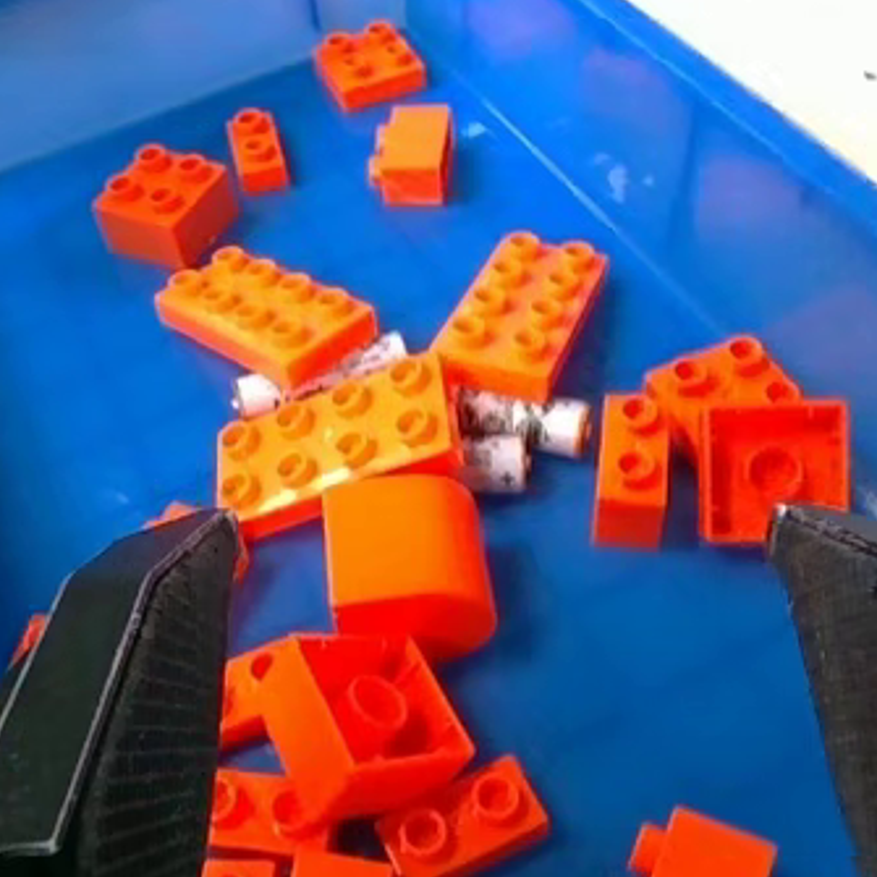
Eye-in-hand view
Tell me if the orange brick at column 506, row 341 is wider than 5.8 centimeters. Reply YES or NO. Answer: NO.
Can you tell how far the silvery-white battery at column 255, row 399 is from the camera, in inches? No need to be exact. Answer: Roughly 10 inches.
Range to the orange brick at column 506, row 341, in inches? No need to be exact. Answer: 10 inches or so.
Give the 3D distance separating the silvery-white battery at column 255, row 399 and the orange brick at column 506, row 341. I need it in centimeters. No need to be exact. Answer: Around 6 centimeters.
